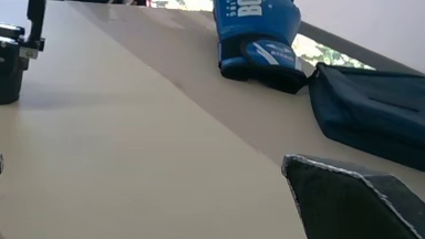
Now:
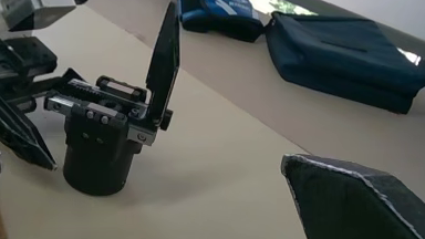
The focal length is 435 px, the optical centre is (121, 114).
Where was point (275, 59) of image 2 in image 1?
[317, 113]
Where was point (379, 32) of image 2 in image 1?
out of view
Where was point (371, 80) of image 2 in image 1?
[423, 143]
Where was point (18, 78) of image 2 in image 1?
moved
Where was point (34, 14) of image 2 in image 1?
moved
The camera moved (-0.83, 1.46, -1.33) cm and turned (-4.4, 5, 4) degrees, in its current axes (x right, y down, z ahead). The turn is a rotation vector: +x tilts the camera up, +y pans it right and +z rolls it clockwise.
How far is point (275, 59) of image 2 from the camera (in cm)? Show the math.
In image 1: (317, 113)
Lens distortion: small
Corrected for the turn = (317, 113) rotated by (4.4, -5, -4) degrees = (272, 68)
Parallax in y = 68 - 59 = 9 px, too small to triangulate
Depth by eye ≈ 60.5 cm
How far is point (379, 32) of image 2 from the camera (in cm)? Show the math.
In image 1: out of view, so can't triangulate
Depth by eye ≈ 66.8 cm
